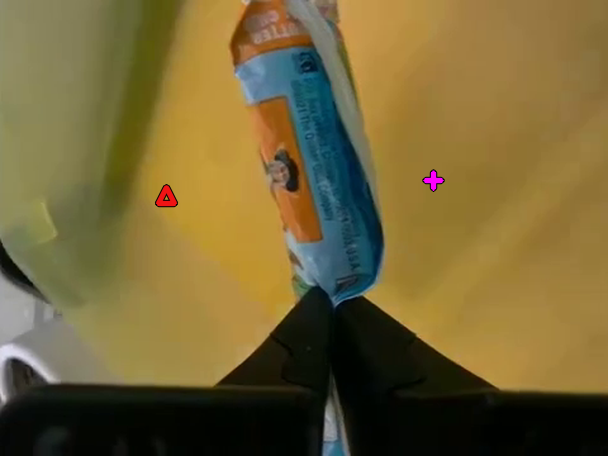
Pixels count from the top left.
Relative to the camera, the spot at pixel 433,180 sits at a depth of 137mm.
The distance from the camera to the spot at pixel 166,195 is 197mm.
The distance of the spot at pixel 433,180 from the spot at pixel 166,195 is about 125mm.
